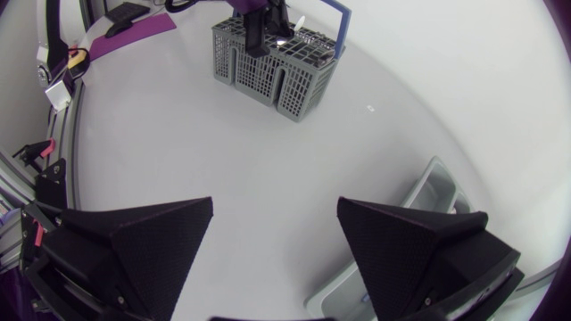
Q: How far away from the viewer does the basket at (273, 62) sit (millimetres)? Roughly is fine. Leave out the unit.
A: 290
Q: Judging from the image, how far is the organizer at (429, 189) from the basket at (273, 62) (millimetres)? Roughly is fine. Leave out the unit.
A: 390
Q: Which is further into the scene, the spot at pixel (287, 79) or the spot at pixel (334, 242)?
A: spot at pixel (287, 79)
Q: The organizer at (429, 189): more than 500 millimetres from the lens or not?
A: No
